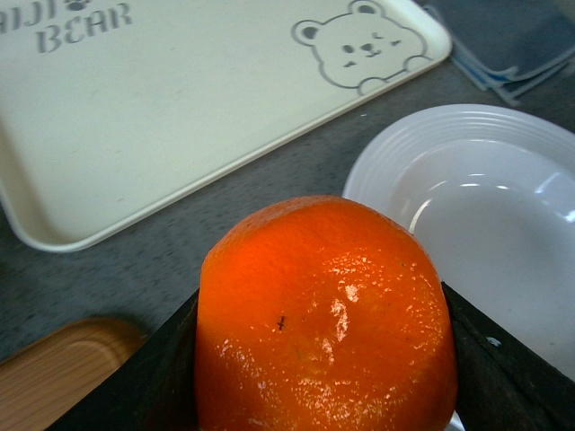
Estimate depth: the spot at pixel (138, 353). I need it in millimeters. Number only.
71
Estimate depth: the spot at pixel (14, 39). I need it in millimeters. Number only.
296
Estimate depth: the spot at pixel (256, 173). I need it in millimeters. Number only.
257
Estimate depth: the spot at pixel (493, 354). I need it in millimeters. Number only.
72
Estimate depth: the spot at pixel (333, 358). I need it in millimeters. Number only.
74
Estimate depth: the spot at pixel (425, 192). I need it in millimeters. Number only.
245
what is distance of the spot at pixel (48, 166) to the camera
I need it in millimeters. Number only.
244
